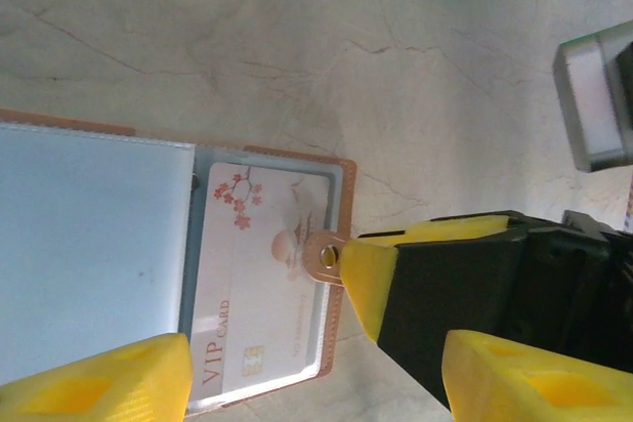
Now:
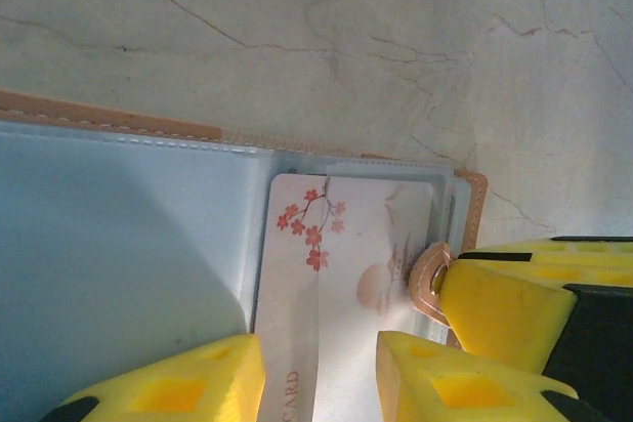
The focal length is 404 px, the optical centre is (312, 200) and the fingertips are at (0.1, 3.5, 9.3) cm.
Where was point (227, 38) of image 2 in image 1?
[130, 68]
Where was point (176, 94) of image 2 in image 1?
[95, 108]
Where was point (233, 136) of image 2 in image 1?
[144, 134]
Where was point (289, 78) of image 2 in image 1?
[179, 93]
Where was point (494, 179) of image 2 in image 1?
[362, 163]
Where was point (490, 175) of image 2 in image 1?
[358, 160]
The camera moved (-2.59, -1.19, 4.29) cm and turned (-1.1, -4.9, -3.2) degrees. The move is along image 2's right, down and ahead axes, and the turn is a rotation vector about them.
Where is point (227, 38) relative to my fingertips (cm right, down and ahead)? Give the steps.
Same point in image 1: (130, 68)
Lens distortion: too large to triangulate
Estimated depth ~ 8.6 cm
Right of the camera = (x - centre x) * depth / focal length = (227 - 312) * 8.6 / 404 = -1.8 cm
Down from the camera = (y - centre y) * depth / focal length = (38 - 200) * 8.6 / 404 = -3.4 cm
Offset = (right, down, depth) - fingertips = (-1.8, -3.4, 8.6) - (0.1, 3.5, 9.3) = (-1.9, -6.9, -0.7) cm
Between the fingers? no
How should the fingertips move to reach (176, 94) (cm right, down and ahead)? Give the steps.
Same point in image 1: (95, 108)
Lens distortion: small, but the shift is too small to rely on once the turn is undone
Estimated depth ~ 8.3 cm
Right of the camera = (x - centre x) * depth / focal length = (176 - 312) * 8.3 / 404 = -2.8 cm
Down from the camera = (y - centre y) * depth / focal length = (94 - 200) * 8.3 / 404 = -2.2 cm
Offset = (right, down, depth) - fingertips = (-2.8, -2.2, 8.3) - (0.1, 3.5, 9.3) = (-2.9, -5.7, -1.0) cm
Between the fingers? no
